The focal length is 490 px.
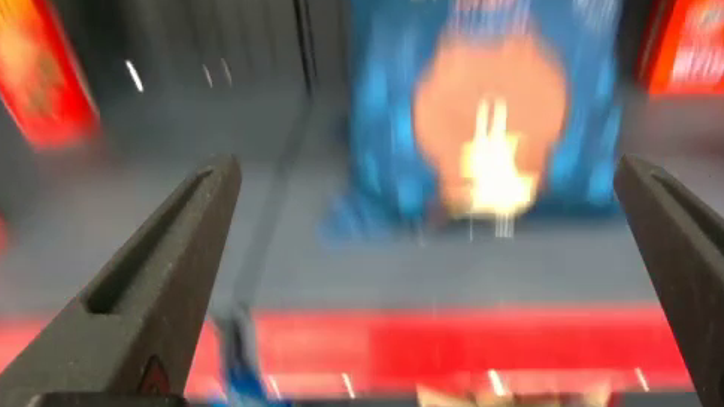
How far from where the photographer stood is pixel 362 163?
1.040ft

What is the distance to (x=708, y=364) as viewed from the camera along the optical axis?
8.2 cm

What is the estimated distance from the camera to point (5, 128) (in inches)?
19.24

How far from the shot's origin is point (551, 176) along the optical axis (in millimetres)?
299

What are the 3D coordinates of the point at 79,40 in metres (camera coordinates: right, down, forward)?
(-0.283, -0.164, 0.502)

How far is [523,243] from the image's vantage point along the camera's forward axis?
0.982ft

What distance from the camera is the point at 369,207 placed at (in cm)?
32.0

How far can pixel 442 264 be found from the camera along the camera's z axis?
292mm

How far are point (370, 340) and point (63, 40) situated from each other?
37.4 centimetres

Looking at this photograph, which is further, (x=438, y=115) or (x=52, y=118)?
(x=52, y=118)

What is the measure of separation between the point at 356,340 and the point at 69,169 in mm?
297

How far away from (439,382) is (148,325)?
22.6 centimetres

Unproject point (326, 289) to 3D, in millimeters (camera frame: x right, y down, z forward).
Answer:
(-20, 50, 285)

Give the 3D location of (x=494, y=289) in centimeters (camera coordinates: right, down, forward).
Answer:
(7.5, 4.9, 27.2)

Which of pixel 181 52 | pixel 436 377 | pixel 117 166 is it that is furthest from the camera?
pixel 181 52

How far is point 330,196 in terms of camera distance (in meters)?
0.360

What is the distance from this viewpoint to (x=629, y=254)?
281mm

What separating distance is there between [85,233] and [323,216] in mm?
163

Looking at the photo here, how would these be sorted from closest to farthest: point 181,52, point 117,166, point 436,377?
point 436,377
point 117,166
point 181,52

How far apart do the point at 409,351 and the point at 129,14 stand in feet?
1.396

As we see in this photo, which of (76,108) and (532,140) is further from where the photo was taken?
(76,108)

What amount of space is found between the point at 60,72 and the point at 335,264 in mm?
316

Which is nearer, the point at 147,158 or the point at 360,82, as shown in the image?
the point at 360,82
